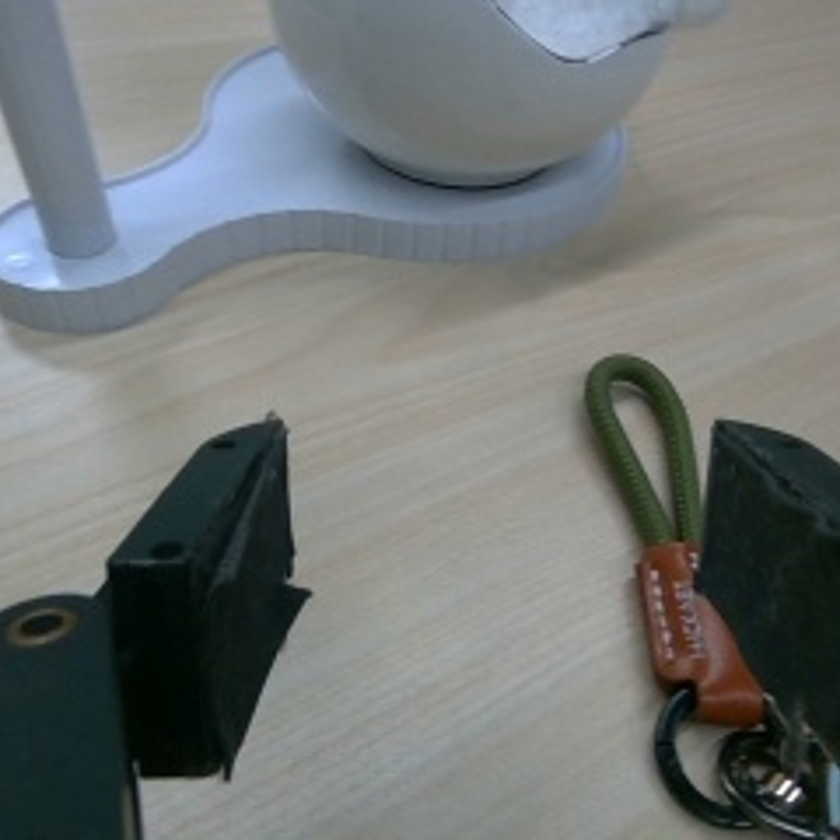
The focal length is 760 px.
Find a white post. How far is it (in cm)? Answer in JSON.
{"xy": [68, 162], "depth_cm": 20.3}
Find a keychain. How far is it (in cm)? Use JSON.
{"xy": [775, 768], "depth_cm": 14.4}
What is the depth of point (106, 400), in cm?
20.0
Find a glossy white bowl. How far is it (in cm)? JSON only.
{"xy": [446, 85], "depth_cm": 21.4}
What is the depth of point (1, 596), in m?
0.16
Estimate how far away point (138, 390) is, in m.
0.20
